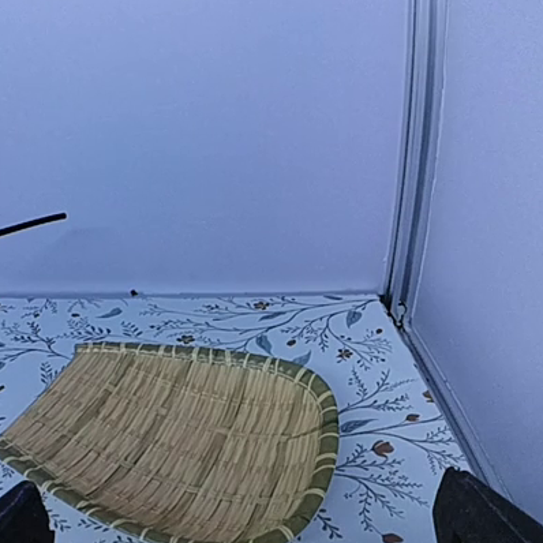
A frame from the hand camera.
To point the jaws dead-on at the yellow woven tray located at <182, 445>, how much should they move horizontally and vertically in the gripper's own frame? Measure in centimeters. left by 3.7 and down by 14.0
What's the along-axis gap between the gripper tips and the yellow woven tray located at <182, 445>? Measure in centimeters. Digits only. 15.3
